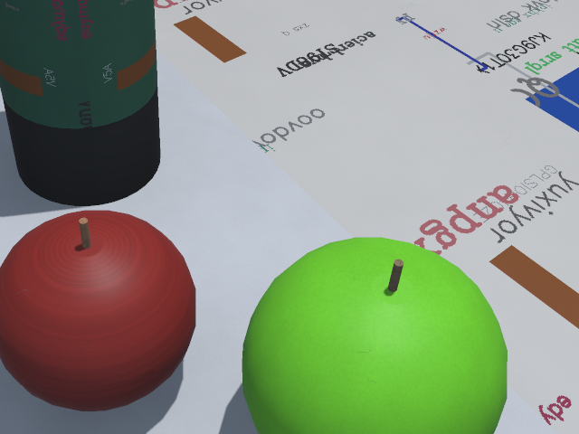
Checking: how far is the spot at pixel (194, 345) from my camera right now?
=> Approximately 29.1 cm.
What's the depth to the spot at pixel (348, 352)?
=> Approximately 21.2 cm.
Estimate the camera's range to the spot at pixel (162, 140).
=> Approximately 36.8 cm.
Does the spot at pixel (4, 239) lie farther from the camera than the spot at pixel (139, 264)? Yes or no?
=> Yes.
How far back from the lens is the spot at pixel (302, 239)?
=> Approximately 33.1 cm.
